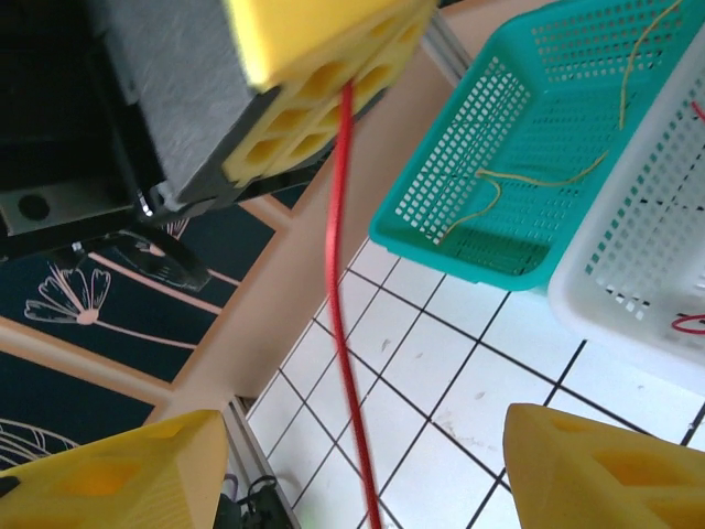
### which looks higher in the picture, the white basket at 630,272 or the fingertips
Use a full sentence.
The white basket at 630,272 is higher in the picture.

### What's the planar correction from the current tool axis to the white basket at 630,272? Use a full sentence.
Aligning the claw with the white basket at 630,272 in the gripper's frame takes 0.220 metres to the right and 0.084 metres down.

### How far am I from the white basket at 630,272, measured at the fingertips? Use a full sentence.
The white basket at 630,272 is located 0.336 metres from the end effector's fingertips.

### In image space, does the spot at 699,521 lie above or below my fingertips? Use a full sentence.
In the picture, the spot at 699,521 is below the fingertips.

